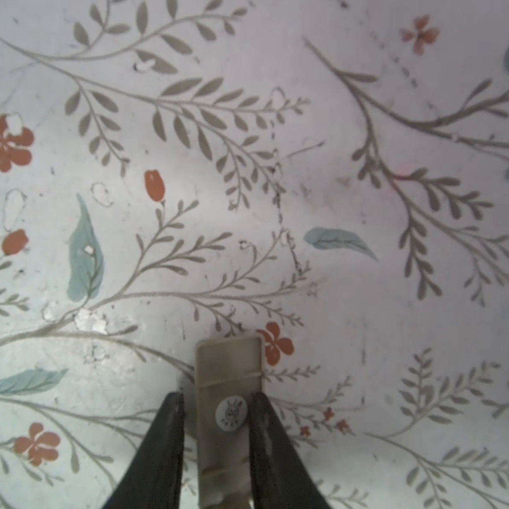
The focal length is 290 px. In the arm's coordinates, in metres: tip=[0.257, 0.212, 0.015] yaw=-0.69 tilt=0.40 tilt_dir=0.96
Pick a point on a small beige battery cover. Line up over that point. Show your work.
Small beige battery cover: pixel (229, 357)
Going straight down, the gripper lands at: (213, 405)
Offset right in the image ≈ 0.006 m
Offset up in the image ≈ 0.015 m
Image right, in the arm's axes = (cos(yaw), sin(yaw)) = (cos(-0.69), sin(-0.69)) = (0.771, -0.637)
Image up, in the arm's axes = (-sin(yaw), cos(yaw)) = (0.637, 0.771)
Move = offset right · image right + offset up · image up = 0.006 · (0.771, -0.637) + 0.015 · (0.637, 0.771) = (0.014, 0.008) m
New position = tip + move = (0.257, 0.212) + (0.014, 0.008) = (0.271, 0.220) m
Length of the move = √(0.014² + 0.008²) = 0.016 m
Lined up to begin with (within 0.02 m)? 0.016 < 0.02, so yes
